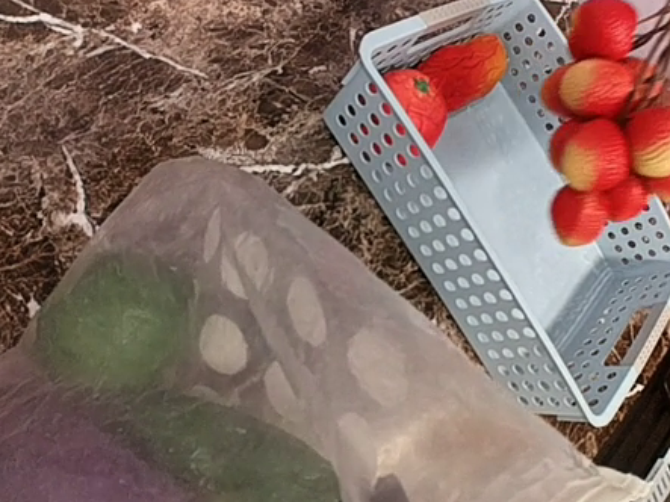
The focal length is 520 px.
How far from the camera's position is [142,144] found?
11.92 inches

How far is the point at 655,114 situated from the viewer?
221 mm

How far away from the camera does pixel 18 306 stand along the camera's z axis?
9.93 inches

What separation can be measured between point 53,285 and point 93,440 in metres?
0.093

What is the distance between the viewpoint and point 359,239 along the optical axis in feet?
1.153

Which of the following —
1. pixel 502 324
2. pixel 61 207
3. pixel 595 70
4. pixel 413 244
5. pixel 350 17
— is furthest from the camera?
pixel 350 17

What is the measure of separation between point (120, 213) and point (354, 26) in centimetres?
24.3

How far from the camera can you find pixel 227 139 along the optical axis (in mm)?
328

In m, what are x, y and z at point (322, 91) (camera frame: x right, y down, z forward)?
(-0.009, -0.116, 0.366)

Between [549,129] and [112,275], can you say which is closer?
[112,275]

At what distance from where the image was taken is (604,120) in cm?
24.0

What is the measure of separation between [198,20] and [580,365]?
1.268ft

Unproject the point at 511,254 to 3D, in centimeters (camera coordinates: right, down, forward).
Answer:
(14.3, 0.4, 40.5)

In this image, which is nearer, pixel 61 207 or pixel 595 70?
pixel 595 70

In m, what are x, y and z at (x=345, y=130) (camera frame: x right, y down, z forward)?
(0.007, -0.080, 0.342)

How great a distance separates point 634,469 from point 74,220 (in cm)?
52.1

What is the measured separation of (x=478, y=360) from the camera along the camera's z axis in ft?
1.214

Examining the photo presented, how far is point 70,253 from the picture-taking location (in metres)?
0.271

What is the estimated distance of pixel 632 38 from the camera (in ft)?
0.771

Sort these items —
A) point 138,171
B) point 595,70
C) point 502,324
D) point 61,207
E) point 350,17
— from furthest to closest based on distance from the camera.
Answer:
point 350,17 > point 502,324 > point 138,171 > point 61,207 > point 595,70

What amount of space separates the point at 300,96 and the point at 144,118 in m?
0.112

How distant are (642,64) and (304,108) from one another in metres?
0.225
